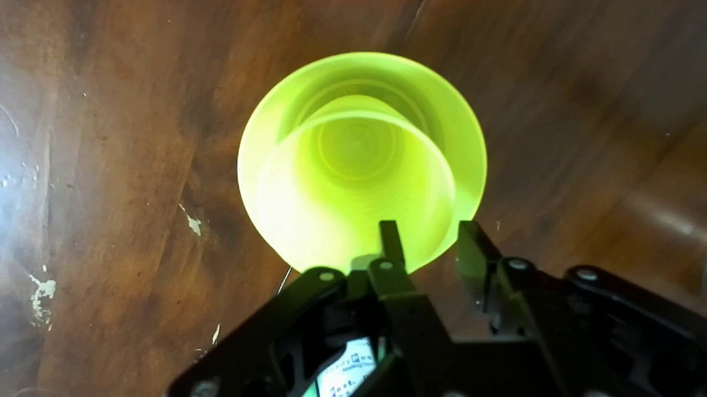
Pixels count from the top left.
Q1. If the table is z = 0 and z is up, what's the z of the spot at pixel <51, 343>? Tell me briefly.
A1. Its height is 0 cm.

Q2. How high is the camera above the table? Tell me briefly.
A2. It's 23 cm up.

